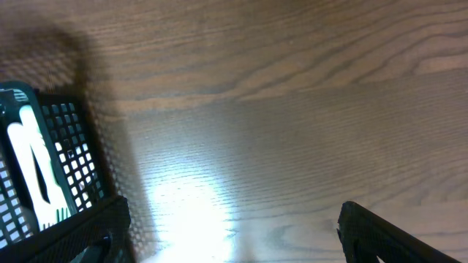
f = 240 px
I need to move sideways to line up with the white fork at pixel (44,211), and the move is 24.6 cm left.
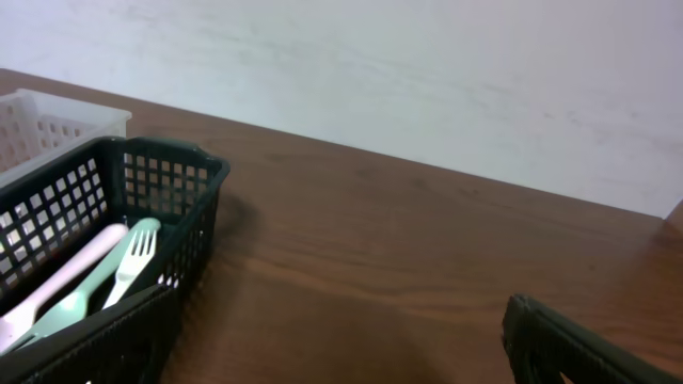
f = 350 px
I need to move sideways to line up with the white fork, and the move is 17.6 cm left.
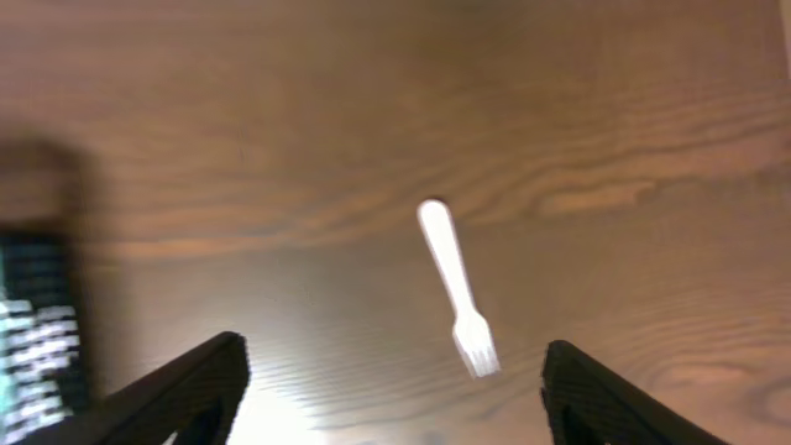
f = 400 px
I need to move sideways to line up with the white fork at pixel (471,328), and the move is 7.0 cm right.
